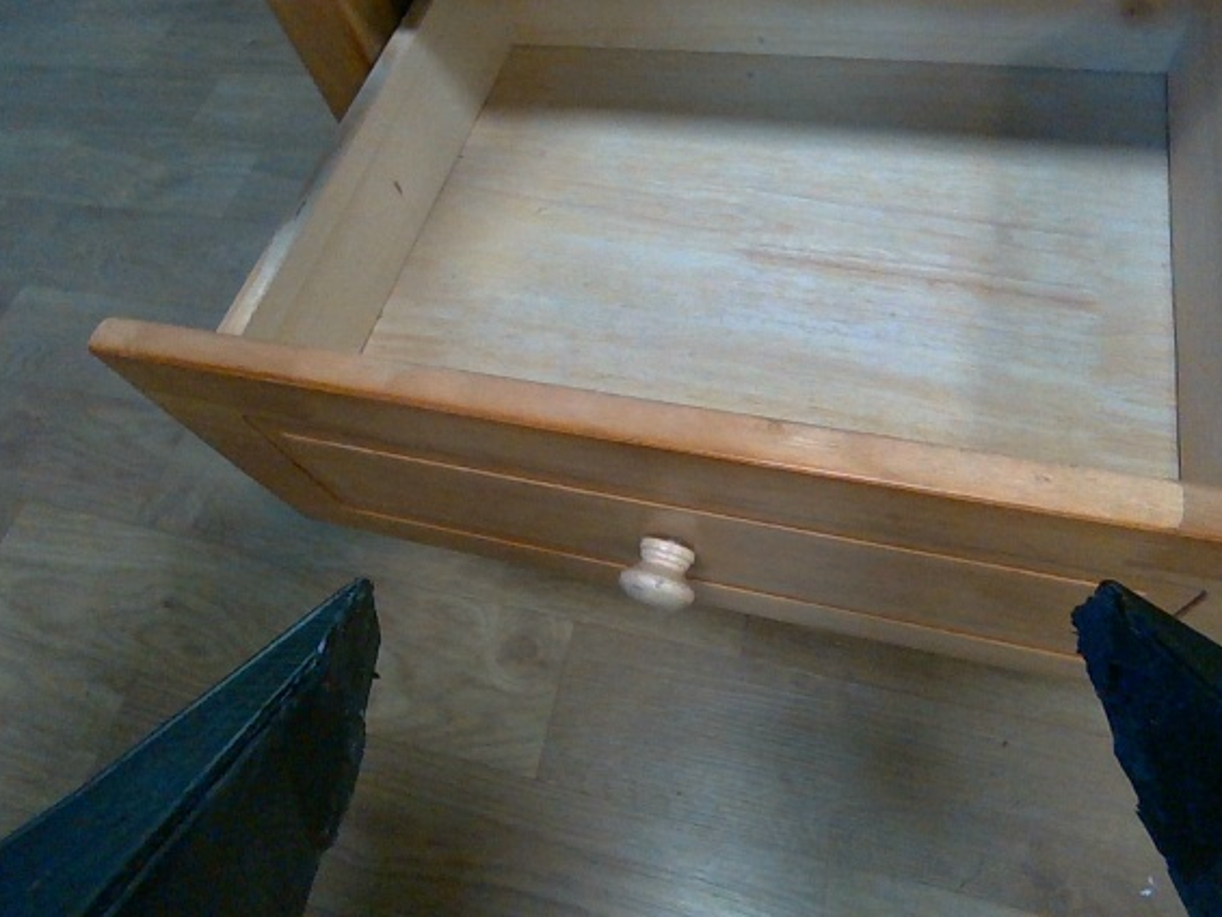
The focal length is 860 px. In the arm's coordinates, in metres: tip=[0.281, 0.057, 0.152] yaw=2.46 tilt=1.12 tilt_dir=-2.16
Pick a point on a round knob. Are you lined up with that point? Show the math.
Round knob: at (658, 572)
Spot straight below the gripper: (796, 904)
Offset right in the picture: about -0.032 m
Offset up in the picture: about 0.072 m
Picture right, in the arm's axes = (cos(yaw), sin(yaw)) = (cos(2.46), sin(2.46)) = (-0.777, 0.630)
Picture up, in the arm's axes = (-sin(yaw), cos(yaw)) = (-0.630, -0.777)
Move = offset right * picture right + offset up * picture up = -0.032 * (-0.777, 0.630) + 0.072 * (-0.630, -0.777) = (-0.020, -0.076) m
Goal = tip + move = (0.281, 0.057) + (-0.020, -0.076) = (0.261, -0.019) m
Distance to move = sqrt((-0.020)^2 + (-0.076)^2) = 0.079 m
Lined up (within 0.02 m)? 0.079 >= 0.02, so no
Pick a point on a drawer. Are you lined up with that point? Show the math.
Drawer: at (773, 293)
Spot straight below the gripper: (796, 904)
Offset right in the picture: about 0.012 m (measured in the arm's xy plane; from this camera angle, the point appears left of the landing spot)
Offset up in the picture: about 0.208 m
Picture right, in the arm's axes = (cos(yaw), sin(yaw)) = (cos(2.46), sin(2.46)) = (-0.777, 0.630)
Picture up, in the arm's axes = (-sin(yaw), cos(yaw)) = (-0.630, -0.777)
Move = offset right * picture right + offset up * picture up = 0.012 * (-0.777, 0.630) + 0.208 * (-0.630, -0.777) = (-0.140, -0.154) m
Goal = tip + move = (0.281, 0.057) + (-0.140, -0.154) = (0.141, -0.097) m
Distance to move = sqrt((-0.140)^2 + (-0.154)^2) = 0.208 m
Lined up (within 0.02 m)? 0.208 >= 0.02, so no
